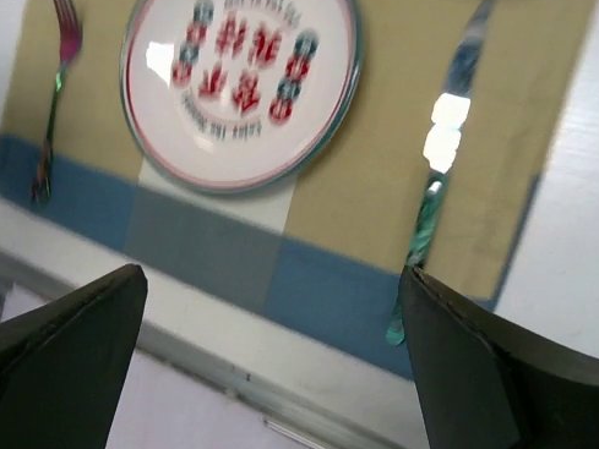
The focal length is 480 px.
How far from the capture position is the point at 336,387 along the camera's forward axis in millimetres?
340

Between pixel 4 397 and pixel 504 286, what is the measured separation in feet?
0.927

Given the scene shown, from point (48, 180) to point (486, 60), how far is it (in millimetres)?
383

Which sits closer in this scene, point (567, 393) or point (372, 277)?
point (567, 393)

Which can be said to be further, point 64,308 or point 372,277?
point 372,277

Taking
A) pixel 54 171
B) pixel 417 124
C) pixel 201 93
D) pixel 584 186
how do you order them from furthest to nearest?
pixel 54 171
pixel 201 93
pixel 417 124
pixel 584 186

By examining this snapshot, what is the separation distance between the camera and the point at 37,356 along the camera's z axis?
0.284 feet

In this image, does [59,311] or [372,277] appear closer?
[59,311]

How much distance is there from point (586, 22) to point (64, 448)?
331 mm

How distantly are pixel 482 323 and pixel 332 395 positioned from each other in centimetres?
26.3

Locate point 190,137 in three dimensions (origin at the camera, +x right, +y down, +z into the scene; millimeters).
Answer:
(-86, -69, 377)

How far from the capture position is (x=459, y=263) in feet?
1.008

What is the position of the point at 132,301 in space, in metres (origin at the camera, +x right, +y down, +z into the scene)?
(-0.049, 0.022, 0.139)

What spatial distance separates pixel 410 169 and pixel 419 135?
2.3cm

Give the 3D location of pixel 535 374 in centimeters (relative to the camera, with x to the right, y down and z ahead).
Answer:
(3.5, 2.2, 7.2)

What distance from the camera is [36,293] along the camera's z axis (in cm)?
44.8

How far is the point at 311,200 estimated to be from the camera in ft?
1.129

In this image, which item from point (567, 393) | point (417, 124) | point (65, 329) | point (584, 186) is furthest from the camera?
point (417, 124)

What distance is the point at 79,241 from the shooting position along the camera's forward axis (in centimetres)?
42.7

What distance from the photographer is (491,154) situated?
0.990 ft

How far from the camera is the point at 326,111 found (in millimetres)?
328

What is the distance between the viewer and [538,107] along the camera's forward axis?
0.958 ft

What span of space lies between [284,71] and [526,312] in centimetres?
23.1
